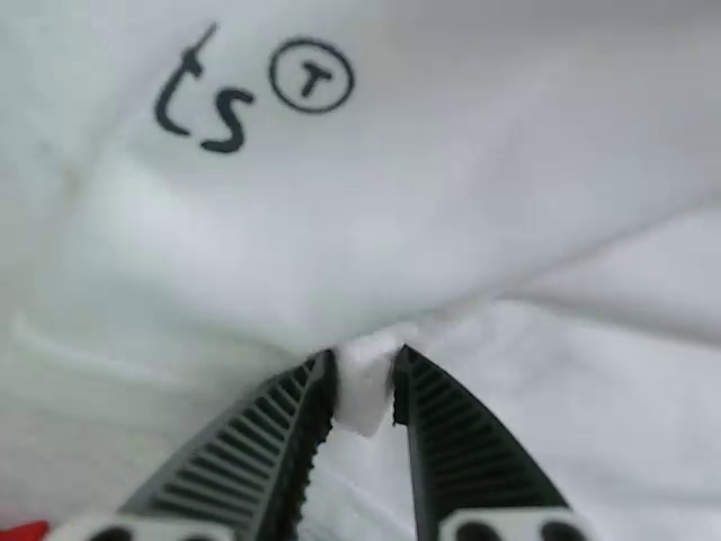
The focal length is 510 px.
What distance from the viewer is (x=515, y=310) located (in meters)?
0.136

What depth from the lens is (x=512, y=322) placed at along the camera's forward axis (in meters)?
0.133

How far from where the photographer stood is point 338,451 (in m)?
0.141

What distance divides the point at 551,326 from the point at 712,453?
0.064m

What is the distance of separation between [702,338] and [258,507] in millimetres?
114

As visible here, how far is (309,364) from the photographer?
14.5 centimetres

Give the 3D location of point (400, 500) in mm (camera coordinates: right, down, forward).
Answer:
(11, 66, 146)

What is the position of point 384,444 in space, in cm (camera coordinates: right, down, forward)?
(0.7, 4.8, 14.2)

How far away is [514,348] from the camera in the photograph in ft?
0.428

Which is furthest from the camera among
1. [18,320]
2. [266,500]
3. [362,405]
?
[362,405]

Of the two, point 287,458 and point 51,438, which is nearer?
point 287,458

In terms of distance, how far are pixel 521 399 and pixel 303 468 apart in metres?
0.060

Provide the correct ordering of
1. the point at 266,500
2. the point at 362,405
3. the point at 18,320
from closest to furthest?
1. the point at 266,500
2. the point at 18,320
3. the point at 362,405

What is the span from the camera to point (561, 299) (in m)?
0.128

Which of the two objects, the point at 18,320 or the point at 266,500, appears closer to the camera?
the point at 266,500

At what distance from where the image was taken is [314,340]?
14.9cm

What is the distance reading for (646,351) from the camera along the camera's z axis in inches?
5.13

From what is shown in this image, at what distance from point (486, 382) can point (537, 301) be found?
0.025 meters

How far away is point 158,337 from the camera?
148 mm

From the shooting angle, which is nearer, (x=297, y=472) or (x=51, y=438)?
(x=297, y=472)

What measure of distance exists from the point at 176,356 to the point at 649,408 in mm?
133

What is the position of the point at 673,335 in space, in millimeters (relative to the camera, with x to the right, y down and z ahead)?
(79, 16, 129)

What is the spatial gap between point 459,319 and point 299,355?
48mm
